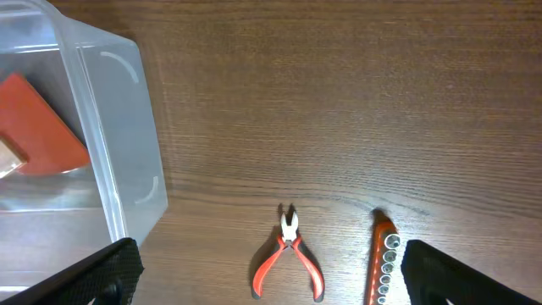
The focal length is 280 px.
Horizontal direction the container at 74,210 must be moved in the image to align with the gripper: right.
As seen in the photo, from the pliers at 289,238 the gripper is off to the left.
